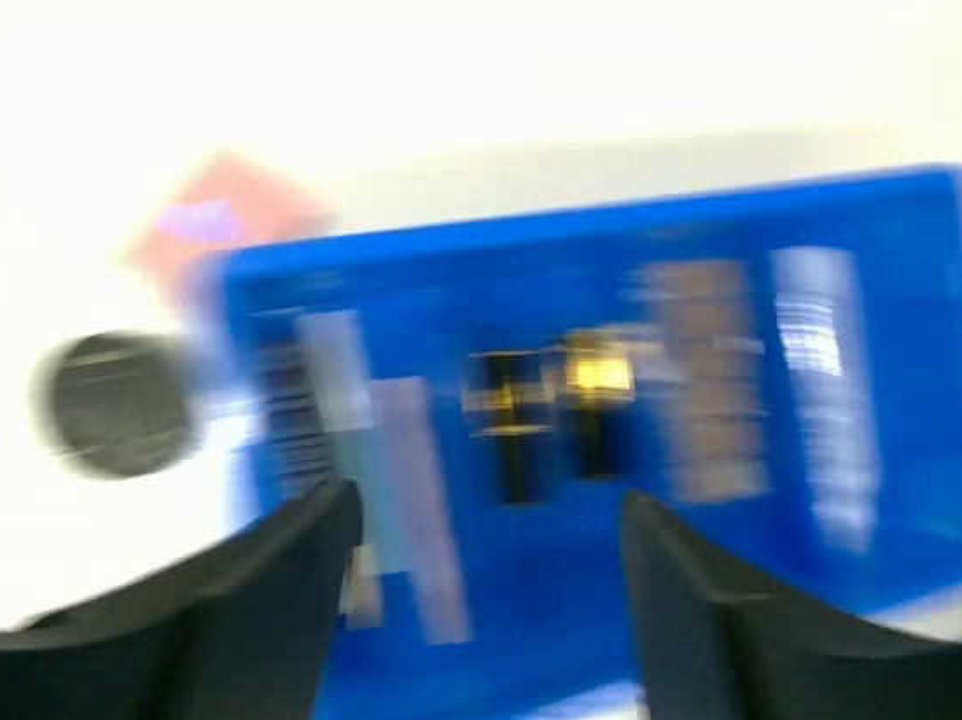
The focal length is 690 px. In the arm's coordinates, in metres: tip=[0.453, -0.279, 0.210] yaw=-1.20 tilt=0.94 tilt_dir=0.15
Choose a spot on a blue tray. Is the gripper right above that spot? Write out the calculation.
Blue tray: at (913, 523)
Where the gripper would land: (387, 467)
Gap right in the picture ≈ 0.293 m
Gap up in the picture ≈ -0.033 m
Picture right, in the arm's axes = (cos(yaw), sin(yaw)) = (cos(-1.20), sin(-1.20)) = (0.362, -0.932)
Picture up, in the arm's axes = (-sin(yaw), cos(yaw)) = (0.932, 0.362)
Move = gap right * picture right + gap up * picture up = 0.293 * (0.362, -0.932) + (-0.033) * (0.932, 0.362) = (0.075, -0.285) m
New position = tip + move = (0.453, -0.279) + (0.075, -0.285) = (0.528, -0.564) m
Length of the move = sqrt(0.075^2 + (-0.285)^2) = 0.295 m
Lined up (within 0.02 m)? 0.295 >= 0.02, so no
